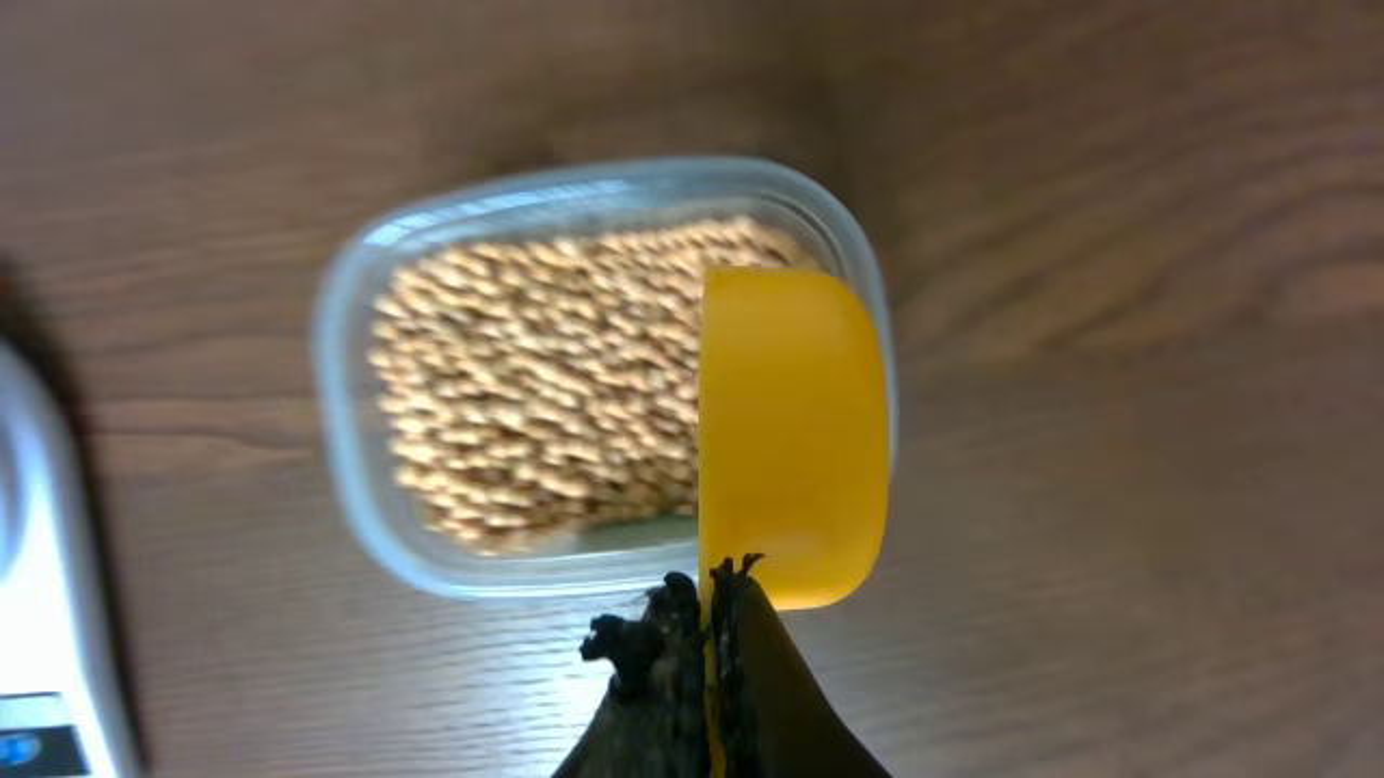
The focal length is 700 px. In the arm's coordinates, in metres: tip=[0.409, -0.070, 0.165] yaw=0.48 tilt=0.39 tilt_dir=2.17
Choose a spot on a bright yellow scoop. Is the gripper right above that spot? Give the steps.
Bright yellow scoop: at (794, 411)
Where the gripper would land: (705, 473)
Gap right in the image ≈ 0.017 m
Gap up in the image ≈ 0.030 m
Image right, in the arm's axes = (cos(yaw), sin(yaw)) = (cos(0.48), sin(0.48)) = (0.887, 0.462)
Image up, in the arm's axes = (-sin(yaw), cos(yaw)) = (-0.462, 0.887)
Move = gap right × image right + gap up × image up = 0.017 × (0.887, 0.462) + 0.030 × (-0.462, 0.887) = (0.001, 0.034) m
New position = tip + move = (0.409, -0.070) + (0.001, 0.034) = (0.410, -0.036) m
Length of the move = √(0.001² + 0.034²) = 0.034 m
Lined up (within 0.02 m)? 0.034 ≥ 0.02, so no
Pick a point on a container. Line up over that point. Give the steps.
Container: at (656, 193)
Where the gripper would land: (705, 473)
Gap right in the image ≈ -0.015 m
Gap up in the image ≈ 0.084 m
Image right, in the arm's axes = (cos(yaw), sin(yaw)) = (cos(0.48), sin(0.48)) = (0.887, 0.462)
Image up, in the arm's axes = (-sin(yaw), cos(yaw)) = (-0.462, 0.887)
Move = gap right × image right + gap up × image up = -0.015 × (0.887, 0.462) + 0.084 × (-0.462, 0.887) = (-0.052, 0.068) m
New position = tip + move = (0.409, -0.070) + (-0.052, 0.068) = (0.357, -0.002) m
Length of the move = √((-0.052)² + 0.068²) = 0.086 m
Already lined up (within 0.02 m)? 0.086 ≥ 0.02, so no
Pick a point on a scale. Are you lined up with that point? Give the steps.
Scale: at (65, 725)
Where the gripper would land: (705, 473)
Gap right in the image ≈ -0.253 m
Gap up in the image ≈ -0.111 m
Image right, in the arm's axes = (cos(yaw), sin(yaw)) = (cos(0.48), sin(0.48)) = (0.887, 0.462)
Image up, in the arm's axes = (-sin(yaw), cos(yaw)) = (-0.462, 0.887)
Move = gap right × image right + gap up × image up = -0.253 × (0.887, 0.462) + (-0.111) × (-0.462, 0.887) = (-0.173, -0.215) m
New position = tip + move = (0.409, -0.070) + (-0.173, -0.215) = (0.236, -0.285) m
Length of the move = √((-0.173)² + (-0.215)²) = 0.276 m
Lined up (within 0.02 m)? 0.276 ≥ 0.02, so no
